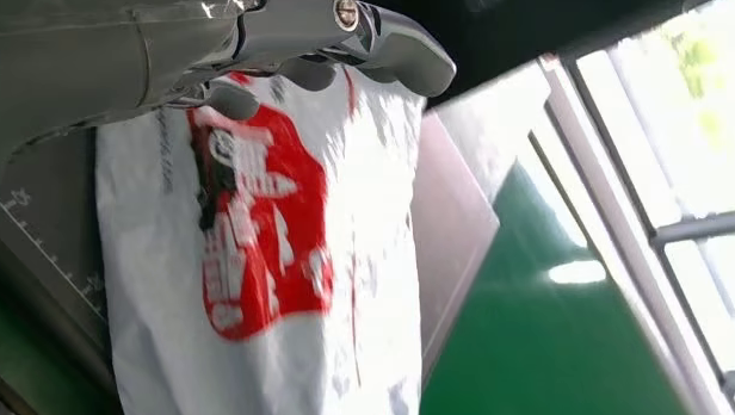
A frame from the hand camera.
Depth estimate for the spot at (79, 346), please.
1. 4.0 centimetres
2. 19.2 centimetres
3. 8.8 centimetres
2

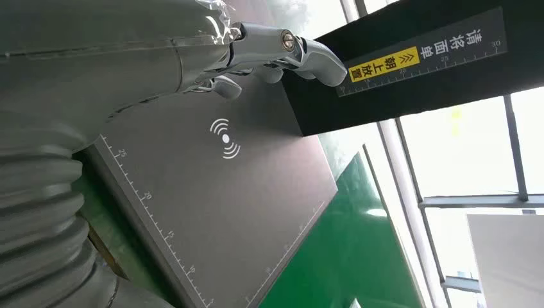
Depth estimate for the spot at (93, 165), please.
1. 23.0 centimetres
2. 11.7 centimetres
1

